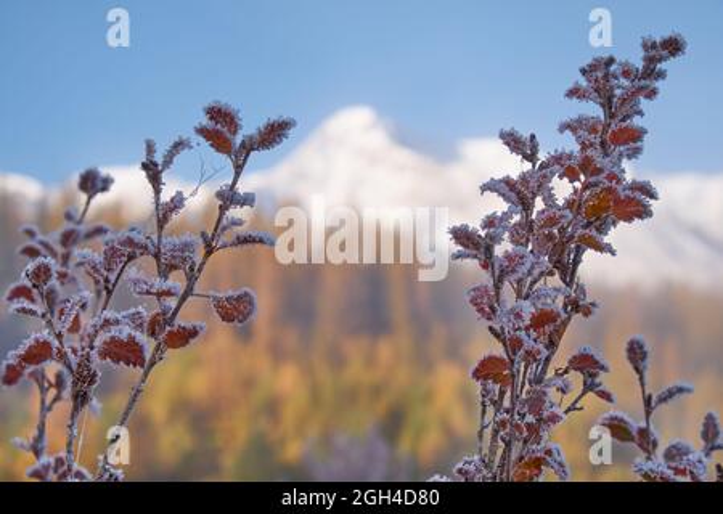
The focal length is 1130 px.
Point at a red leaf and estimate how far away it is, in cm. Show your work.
Location: (122, 347)
Edge pixels: (100, 342), (145, 354)
Size in the image = sqrt((145 - 100)^2 + (354 - 342)^2) = 47 px
True size ≈ 1.7 cm
Distance = focal length * true size / size in the image = 1130 * 1.7 / 47 = 40.9 cm
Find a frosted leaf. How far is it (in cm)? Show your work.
Location: (248, 240)
Edge pixels: (219, 244), (273, 238)
Size in the image = sqrt((273 - 219)^2 + (244 - 238)^2) = 54 px
True size ≈ 2.1 cm
Distance = focal length * true size / size in the image = 1130 * 2.1 / 54 = 43.9 cm
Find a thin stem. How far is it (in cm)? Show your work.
Location: (183, 296)
Edge pixels: (97, 476), (248, 151)
Size in the image = sqrt((248 - 97)^2 + (476 - 151)^2) = 358 px
True size ≈ 13.4 cm
Distance = focal length * true size / size in the image = 1130 * 13.4 / 358 = 42.3 cm
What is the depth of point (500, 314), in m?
0.413
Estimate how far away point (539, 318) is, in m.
0.419
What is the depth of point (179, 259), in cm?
41.9
